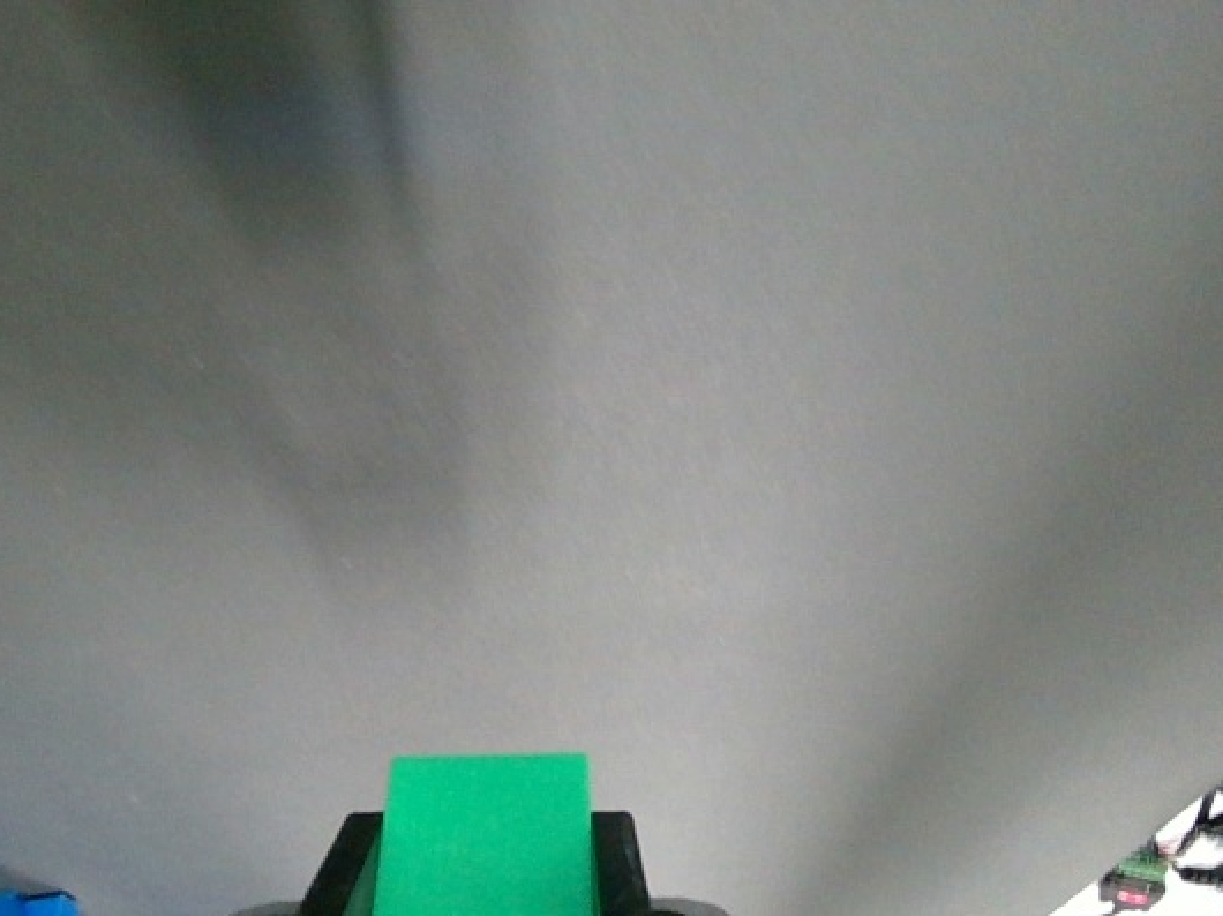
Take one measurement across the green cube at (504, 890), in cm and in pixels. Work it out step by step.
Physical size ≈ 3.5 cm
Endpoints: (373, 893), (597, 888)
Apparent size = √((597 − 373)² + (893 − 888)²) = 224 px
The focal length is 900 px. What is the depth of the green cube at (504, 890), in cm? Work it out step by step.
Distance from the camera = focal length × physical size ÷ apparent size = 900 × 3.5 ÷ 224 = 14.1 cm
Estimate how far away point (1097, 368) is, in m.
0.236
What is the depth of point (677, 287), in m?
0.206
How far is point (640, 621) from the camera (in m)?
0.309
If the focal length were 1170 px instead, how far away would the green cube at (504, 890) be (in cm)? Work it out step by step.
Distance from the camera = focal length × physical size ÷ apparent size = 1170 × 3.5 ÷ 224 = 18.3 cm
